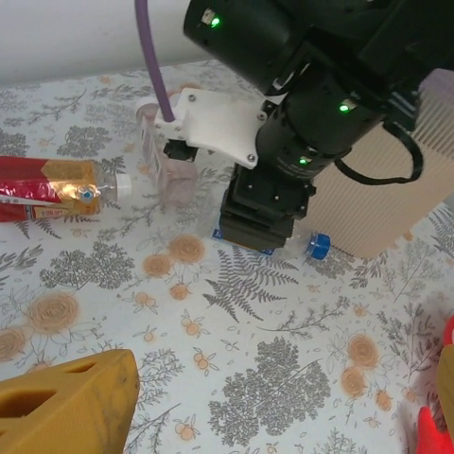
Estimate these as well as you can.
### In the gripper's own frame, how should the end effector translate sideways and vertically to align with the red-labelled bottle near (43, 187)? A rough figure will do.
left by 23 centimetres; down by 5 centimetres

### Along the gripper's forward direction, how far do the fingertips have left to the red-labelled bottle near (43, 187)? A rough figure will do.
about 27 centimetres

